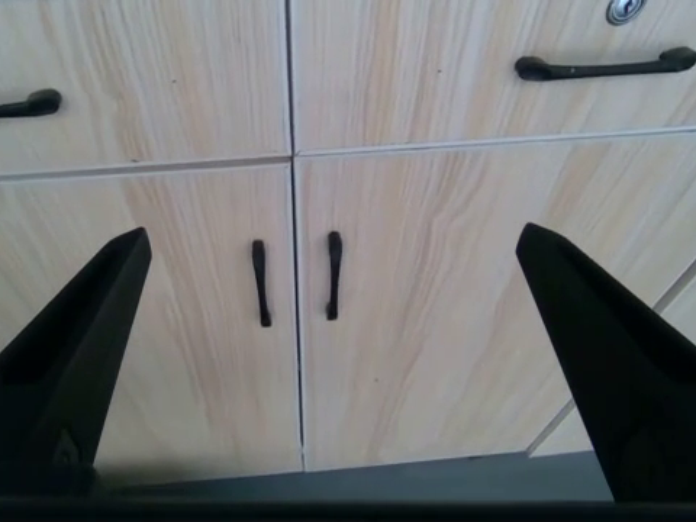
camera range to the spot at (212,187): 398 millimeters
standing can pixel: no standing can in view
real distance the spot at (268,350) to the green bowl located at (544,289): no green bowl in this image
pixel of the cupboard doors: (421,334)
